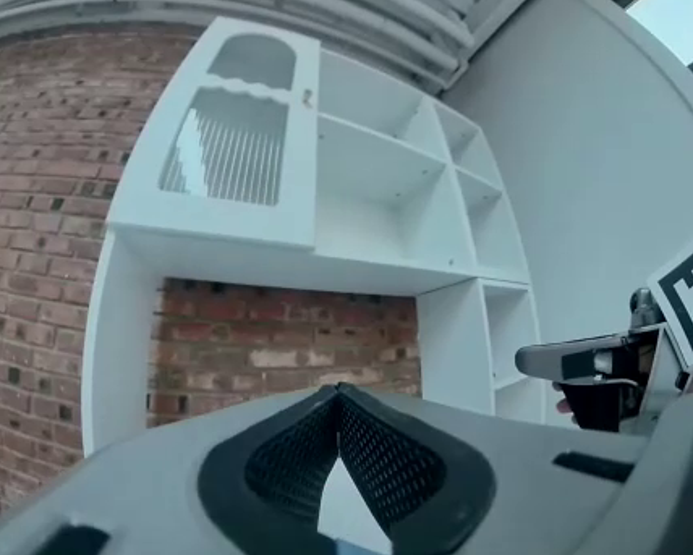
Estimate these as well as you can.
The spot at pixel (497, 230) is at a depth of seventy-five centimetres.
Measured from the camera, the spot at pixel (494, 122) is one hundred eight centimetres away.
Measured from the camera, the spot at pixel (379, 146) is fifty-four centimetres away.
